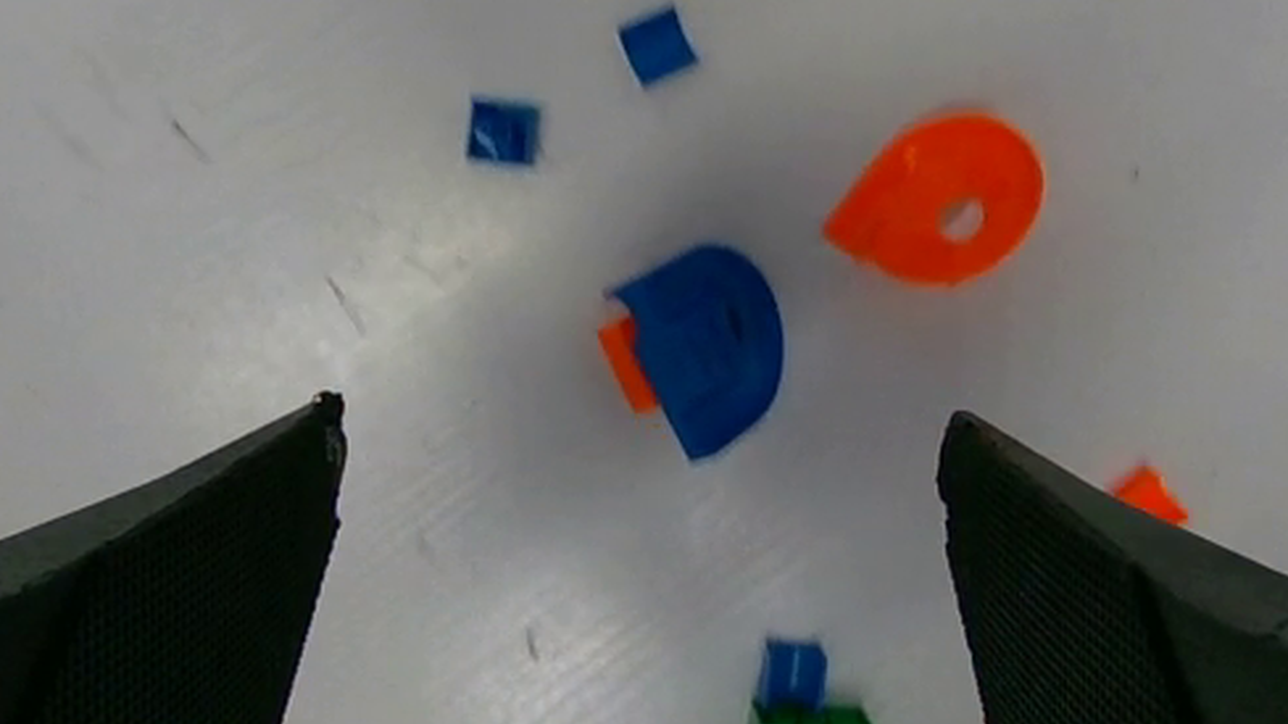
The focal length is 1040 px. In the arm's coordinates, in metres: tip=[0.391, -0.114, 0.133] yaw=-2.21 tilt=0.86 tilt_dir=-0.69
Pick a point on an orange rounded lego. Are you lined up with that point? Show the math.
Orange rounded lego: pixel (954, 167)
Where the gripper would land if lowered straight down: (633, 365)
Error right in the picture ≈ 0.082 m
Error up in the picture ≈ 0.050 m
Picture right, in the arm's axes = (cos(yaw), sin(yaw)) = (cos(-2.21), sin(-2.21)) = (-0.597, -0.803)
Picture up, in the arm's axes = (-sin(yaw), cos(yaw)) = (0.803, -0.597)
Move = error right * picture right + error up * picture up = 0.082 * (-0.597, -0.803) + 0.050 * (0.803, -0.597) = (-0.009, -0.096) m
Target = tip + move = (0.391, -0.114) + (-0.009, -0.096) = (0.382, -0.210) m
Distance to move = sqrt((-0.009)^2 + (-0.096)^2) = 0.096 m
Lined up (within 0.02 m)? 0.096 >= 0.02, so no
